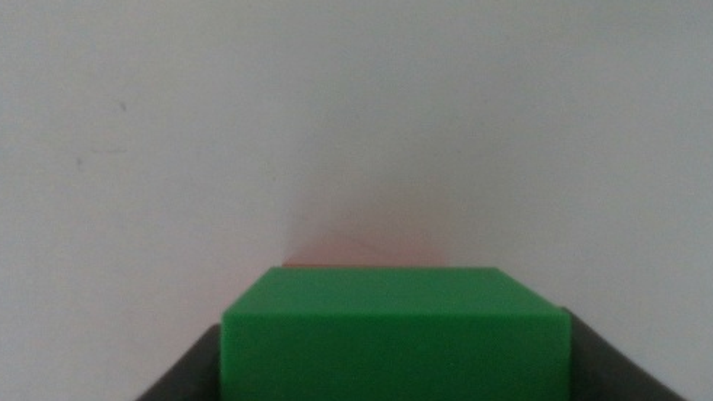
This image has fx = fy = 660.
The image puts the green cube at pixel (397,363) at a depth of eleven centimetres.
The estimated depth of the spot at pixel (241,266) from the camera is nineteen centimetres.
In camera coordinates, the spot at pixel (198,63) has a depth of nineteen centimetres.
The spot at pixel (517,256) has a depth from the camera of nineteen centimetres.
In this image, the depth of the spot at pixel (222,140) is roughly nineteen centimetres.
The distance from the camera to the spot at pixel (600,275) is nineteen centimetres.
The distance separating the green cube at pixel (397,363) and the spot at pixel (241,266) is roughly nine centimetres.
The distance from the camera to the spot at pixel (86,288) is nineteen centimetres.
